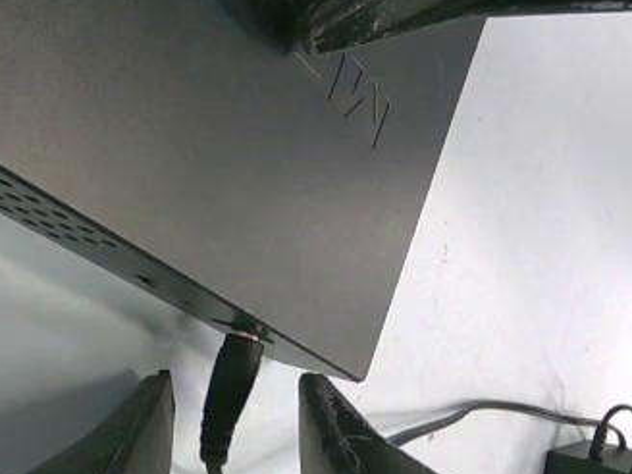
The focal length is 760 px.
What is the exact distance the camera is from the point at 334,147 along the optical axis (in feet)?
0.489

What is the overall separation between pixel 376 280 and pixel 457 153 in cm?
9.0

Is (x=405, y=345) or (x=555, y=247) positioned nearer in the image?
(x=405, y=345)

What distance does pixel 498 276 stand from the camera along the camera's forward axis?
0.277m

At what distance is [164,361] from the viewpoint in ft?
0.492

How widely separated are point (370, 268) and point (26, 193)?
81 mm

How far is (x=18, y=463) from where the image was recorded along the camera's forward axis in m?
0.124

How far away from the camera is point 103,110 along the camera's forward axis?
0.106 metres

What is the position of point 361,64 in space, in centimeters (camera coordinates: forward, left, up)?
(15.4, -0.8, 3.4)

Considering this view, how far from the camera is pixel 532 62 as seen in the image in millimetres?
280

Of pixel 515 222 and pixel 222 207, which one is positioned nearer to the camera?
pixel 222 207

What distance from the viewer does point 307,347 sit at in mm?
149

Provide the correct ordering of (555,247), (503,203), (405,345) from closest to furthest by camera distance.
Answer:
(405,345)
(503,203)
(555,247)

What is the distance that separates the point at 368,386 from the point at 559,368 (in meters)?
0.158

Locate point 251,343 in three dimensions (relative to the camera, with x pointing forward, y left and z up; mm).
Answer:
(148, 13, -21)

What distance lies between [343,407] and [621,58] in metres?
0.287

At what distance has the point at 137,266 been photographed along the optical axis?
0.123 m

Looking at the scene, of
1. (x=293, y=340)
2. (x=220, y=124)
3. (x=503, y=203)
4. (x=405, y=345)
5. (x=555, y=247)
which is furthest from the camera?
(x=555, y=247)

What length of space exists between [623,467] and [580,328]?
63mm

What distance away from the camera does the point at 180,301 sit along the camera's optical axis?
0.141 meters

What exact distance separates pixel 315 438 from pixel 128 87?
0.214 feet

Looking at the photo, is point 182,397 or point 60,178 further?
point 182,397

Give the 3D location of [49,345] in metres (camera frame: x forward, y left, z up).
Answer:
(0.127, 0.047, -0.019)
